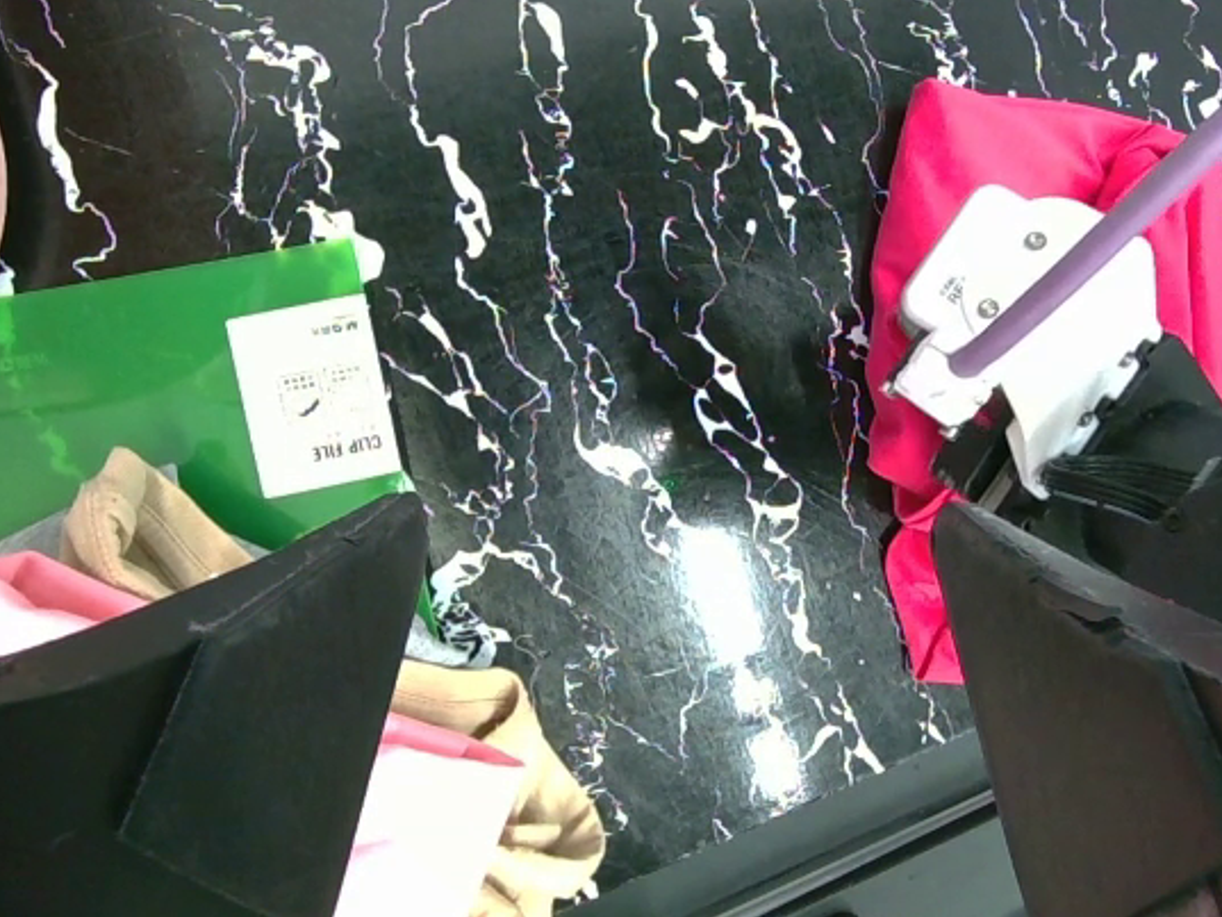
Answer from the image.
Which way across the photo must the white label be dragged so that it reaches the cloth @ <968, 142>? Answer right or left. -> Right.
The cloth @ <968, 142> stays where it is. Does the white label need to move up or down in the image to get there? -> Up.
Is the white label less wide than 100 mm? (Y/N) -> Y.
